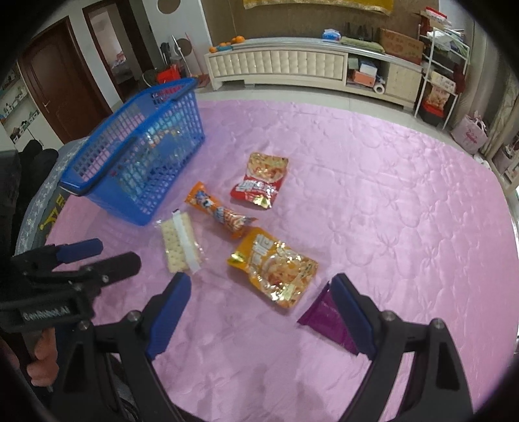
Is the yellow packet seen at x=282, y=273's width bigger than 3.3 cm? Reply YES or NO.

YES.

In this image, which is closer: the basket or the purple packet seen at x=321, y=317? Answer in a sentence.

Looking at the basket and the purple packet seen at x=321, y=317, the camera sits closer to the purple packet.

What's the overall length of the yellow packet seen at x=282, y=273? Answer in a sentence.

The span of the yellow packet seen at x=282, y=273 along its longest direction is 8.9 cm.

